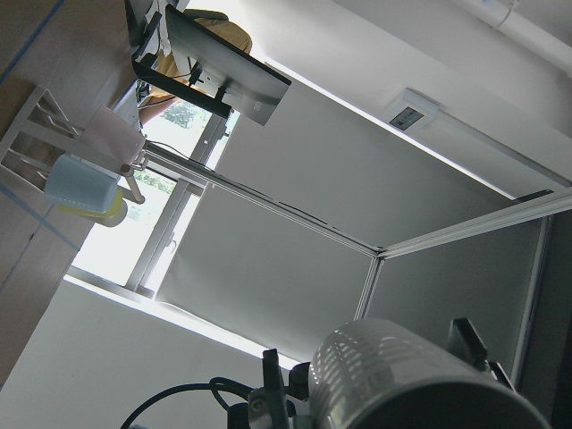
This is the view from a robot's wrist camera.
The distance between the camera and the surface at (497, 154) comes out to 2.74 metres.
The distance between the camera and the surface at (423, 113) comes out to 2.53 metres.
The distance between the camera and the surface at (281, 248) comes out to 2.63 metres.
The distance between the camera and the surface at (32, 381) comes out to 2.15 metres.
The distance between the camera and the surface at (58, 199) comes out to 0.62 metres.
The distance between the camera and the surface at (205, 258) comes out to 2.52 metres.
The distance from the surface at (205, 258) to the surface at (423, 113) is 1.59 metres.
